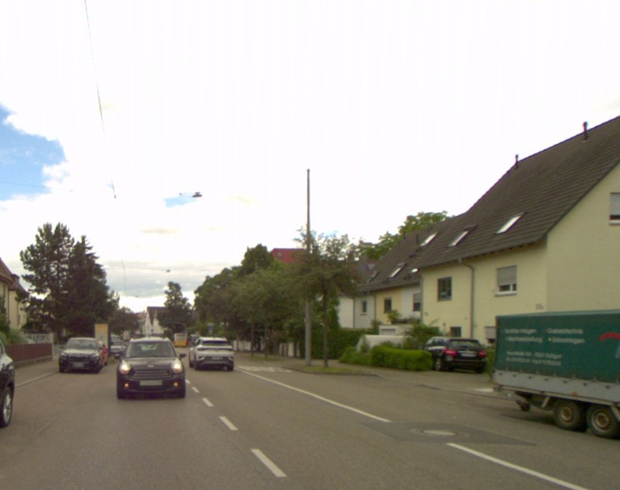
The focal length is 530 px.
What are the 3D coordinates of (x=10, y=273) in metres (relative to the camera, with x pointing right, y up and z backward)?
(-38.79, -2.77, -62.72)

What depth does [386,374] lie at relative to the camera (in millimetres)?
25015

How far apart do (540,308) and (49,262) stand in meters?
36.5

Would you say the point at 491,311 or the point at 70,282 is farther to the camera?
the point at 70,282

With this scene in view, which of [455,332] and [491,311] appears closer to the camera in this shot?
[491,311]

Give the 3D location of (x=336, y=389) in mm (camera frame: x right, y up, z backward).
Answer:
(743, -4844, -18613)

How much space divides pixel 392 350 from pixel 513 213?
29.8ft

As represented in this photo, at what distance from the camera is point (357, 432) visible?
9698 mm

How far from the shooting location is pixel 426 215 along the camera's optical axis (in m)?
79.2

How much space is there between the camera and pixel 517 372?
11.8 metres

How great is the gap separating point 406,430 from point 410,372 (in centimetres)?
1551

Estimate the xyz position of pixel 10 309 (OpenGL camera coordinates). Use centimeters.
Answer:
(-3428, -657, -5489)

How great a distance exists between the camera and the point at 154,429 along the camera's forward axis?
9048 millimetres

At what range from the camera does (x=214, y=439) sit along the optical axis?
27.4ft

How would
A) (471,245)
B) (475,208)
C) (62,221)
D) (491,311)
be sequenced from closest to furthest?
(491,311)
(471,245)
(475,208)
(62,221)

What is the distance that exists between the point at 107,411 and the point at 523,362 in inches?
328

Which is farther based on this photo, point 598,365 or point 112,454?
point 598,365

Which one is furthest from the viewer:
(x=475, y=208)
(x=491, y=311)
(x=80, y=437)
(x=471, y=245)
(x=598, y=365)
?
(x=475, y=208)

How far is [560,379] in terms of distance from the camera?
10818 millimetres

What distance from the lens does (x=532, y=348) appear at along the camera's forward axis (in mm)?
11522

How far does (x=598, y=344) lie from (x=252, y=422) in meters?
5.70

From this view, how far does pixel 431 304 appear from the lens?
3452 centimetres

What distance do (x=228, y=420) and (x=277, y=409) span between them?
2.10 meters
